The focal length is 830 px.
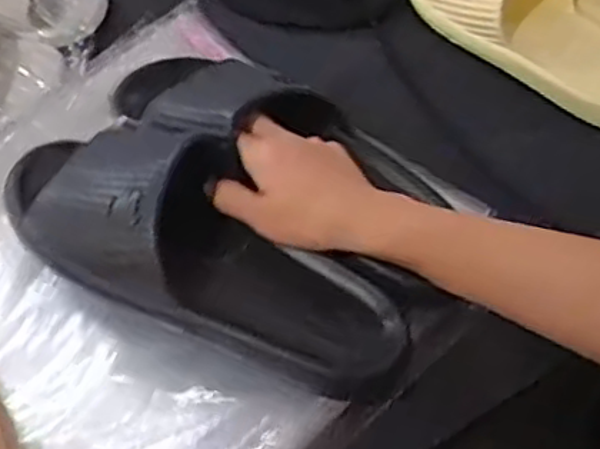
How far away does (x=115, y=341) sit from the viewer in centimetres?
50.3

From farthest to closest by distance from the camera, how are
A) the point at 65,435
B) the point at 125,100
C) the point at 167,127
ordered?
the point at 125,100
the point at 167,127
the point at 65,435

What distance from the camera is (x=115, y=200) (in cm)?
49.5

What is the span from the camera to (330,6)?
2.376 feet

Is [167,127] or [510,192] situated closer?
[167,127]

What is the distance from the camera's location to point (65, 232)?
0.502m

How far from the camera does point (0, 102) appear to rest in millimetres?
618

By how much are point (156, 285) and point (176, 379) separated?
56 mm

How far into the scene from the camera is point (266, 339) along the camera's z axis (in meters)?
0.481

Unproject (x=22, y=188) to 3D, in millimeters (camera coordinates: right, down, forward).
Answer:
(-178, -23, 536)

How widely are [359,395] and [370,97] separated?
284 mm

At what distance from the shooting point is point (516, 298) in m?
0.504

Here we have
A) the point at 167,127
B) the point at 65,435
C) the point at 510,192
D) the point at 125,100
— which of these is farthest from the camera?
the point at 510,192

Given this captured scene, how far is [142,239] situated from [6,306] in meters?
0.115

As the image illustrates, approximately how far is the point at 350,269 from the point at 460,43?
29.5 cm

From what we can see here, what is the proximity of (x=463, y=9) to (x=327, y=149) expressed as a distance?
0.810 feet

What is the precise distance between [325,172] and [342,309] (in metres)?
0.088

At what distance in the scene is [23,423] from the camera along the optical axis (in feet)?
1.578

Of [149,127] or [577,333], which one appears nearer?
[577,333]

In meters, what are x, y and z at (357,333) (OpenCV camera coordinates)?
(0.034, 0.064, 0.488)

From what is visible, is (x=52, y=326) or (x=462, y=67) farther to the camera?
(x=462, y=67)

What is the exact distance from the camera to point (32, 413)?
48.5 centimetres

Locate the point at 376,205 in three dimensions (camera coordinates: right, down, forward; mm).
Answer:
(47, -12, 515)
